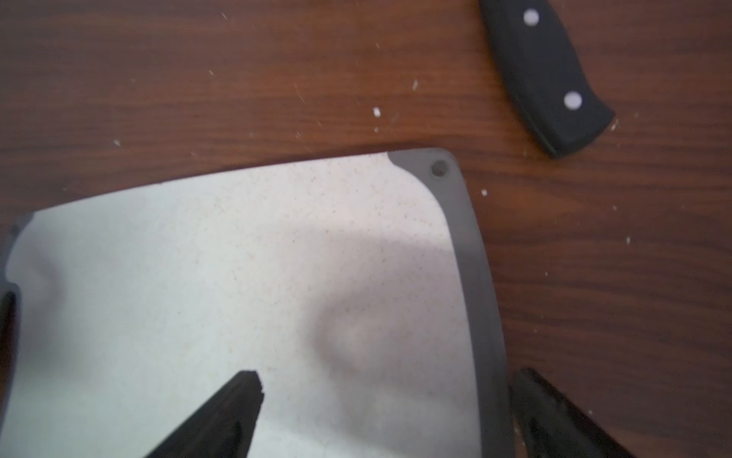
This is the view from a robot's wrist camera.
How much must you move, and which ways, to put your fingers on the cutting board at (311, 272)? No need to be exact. Left 39 millimetres, up 1 millimetre, forward 60 millimetres.
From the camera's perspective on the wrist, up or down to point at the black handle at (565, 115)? Up.
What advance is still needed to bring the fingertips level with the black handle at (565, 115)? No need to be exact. 74 millimetres.
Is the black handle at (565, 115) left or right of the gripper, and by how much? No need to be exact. Right 92 millimetres.
